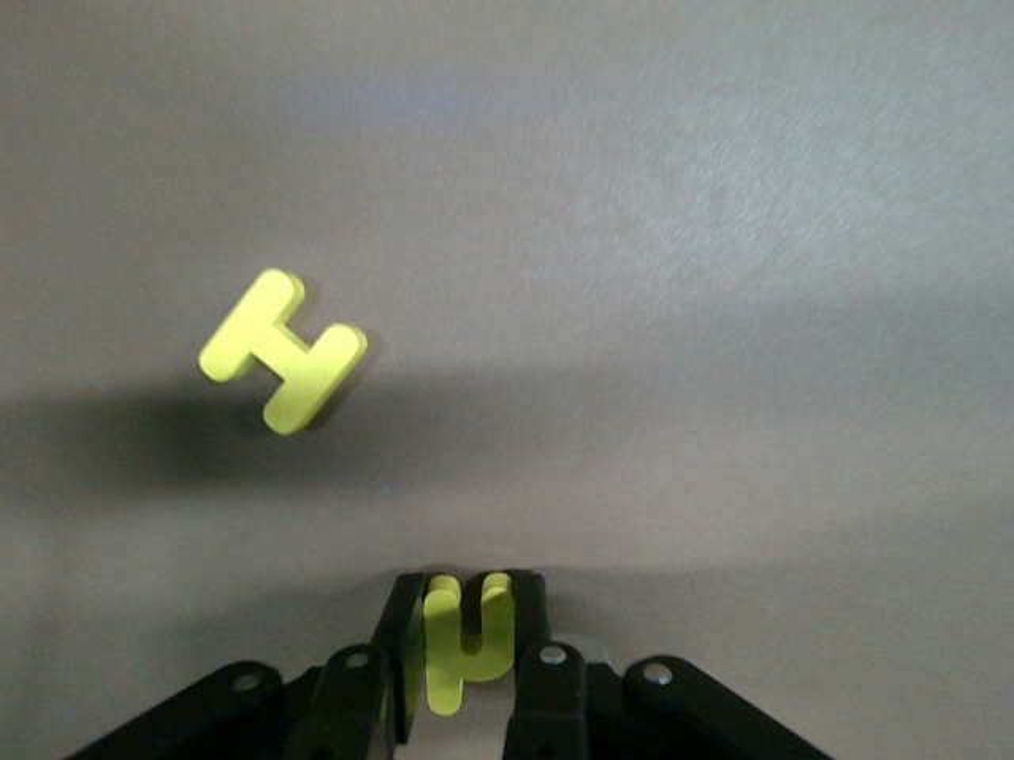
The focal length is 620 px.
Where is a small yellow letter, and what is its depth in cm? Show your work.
Location: (251, 333)
Endpoints: (232, 311), (332, 391)
Span in the image = √((332 − 232)² + (391 − 311)²) = 128 px
Real span ≈ 3.1 cm
Distance from the camera = focal length × real span ÷ span in the image = 620 × 3.1 ÷ 128 = 15.0 cm
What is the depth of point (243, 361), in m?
0.149
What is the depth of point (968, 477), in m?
0.154
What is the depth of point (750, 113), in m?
0.146
